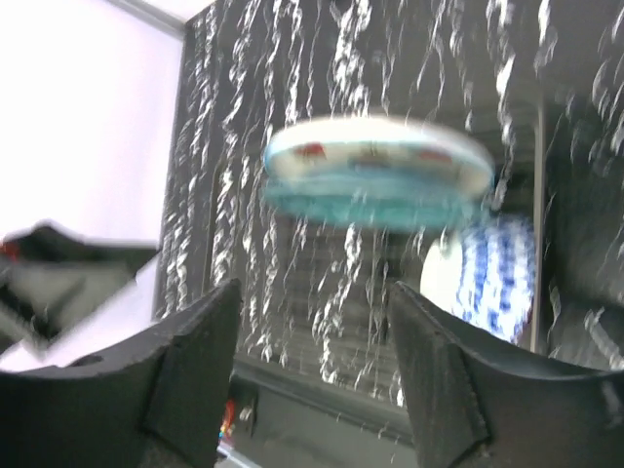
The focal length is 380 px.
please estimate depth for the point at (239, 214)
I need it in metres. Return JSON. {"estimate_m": 0.670}
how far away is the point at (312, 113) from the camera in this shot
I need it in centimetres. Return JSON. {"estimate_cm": 57.6}
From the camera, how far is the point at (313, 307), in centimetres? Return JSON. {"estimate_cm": 53.4}
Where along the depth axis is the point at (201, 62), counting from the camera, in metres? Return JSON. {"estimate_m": 0.826}
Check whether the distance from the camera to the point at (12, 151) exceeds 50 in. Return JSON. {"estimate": false}
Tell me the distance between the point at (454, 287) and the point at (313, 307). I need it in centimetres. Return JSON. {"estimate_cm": 28.1}
